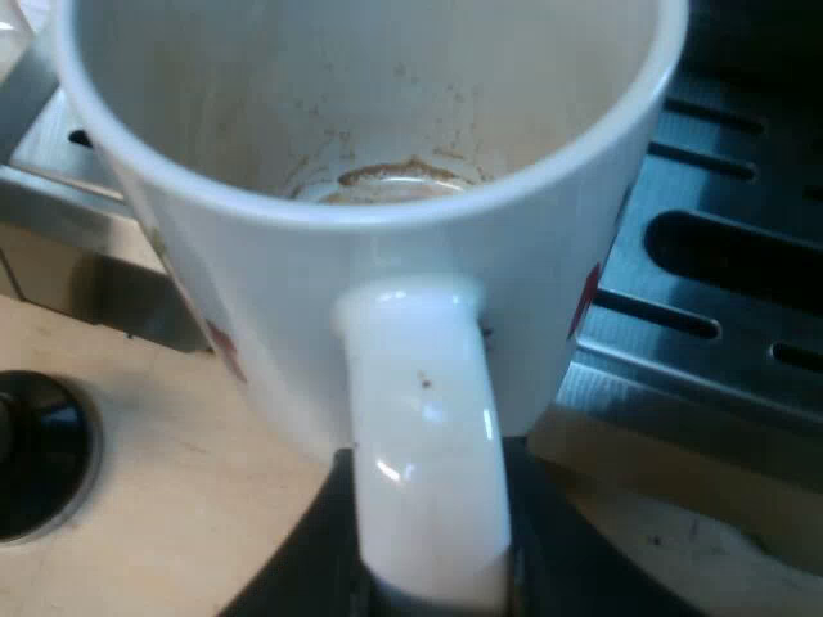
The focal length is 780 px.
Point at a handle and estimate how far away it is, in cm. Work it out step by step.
Location: (425, 437)
Edge pixels: (354, 456), (501, 442)
Span in the image = √((501 - 354)² + (456 - 442)²) = 148 px
Actual span ≈ 1.6 cm
Distance = focal length × actual span / span in the image = 780 × 1.6 / 148 = 8.4 cm
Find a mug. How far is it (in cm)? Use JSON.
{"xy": [386, 174], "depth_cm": 17.7}
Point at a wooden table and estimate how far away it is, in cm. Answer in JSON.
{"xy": [167, 514], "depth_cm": 22.9}
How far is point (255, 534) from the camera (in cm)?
22.6
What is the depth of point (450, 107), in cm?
16.3
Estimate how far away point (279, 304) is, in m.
0.100
